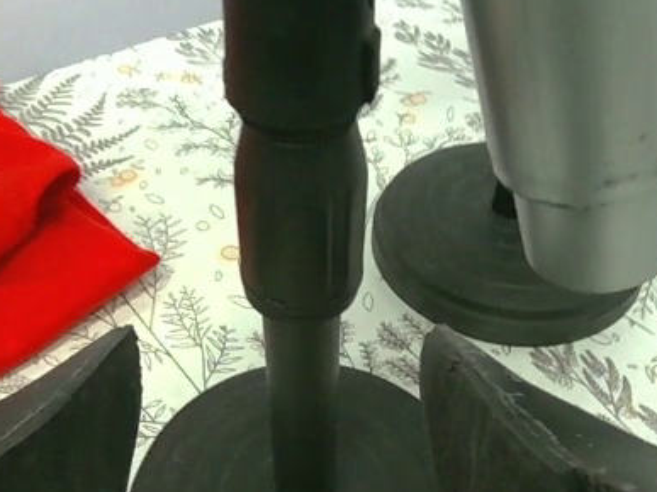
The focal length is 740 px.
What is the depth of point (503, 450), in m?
0.09
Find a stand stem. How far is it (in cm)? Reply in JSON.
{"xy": [303, 341], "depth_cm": 15.3}
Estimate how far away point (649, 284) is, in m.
0.29
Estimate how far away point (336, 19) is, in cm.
10.4
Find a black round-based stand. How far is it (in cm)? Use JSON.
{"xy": [452, 265], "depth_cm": 28.5}
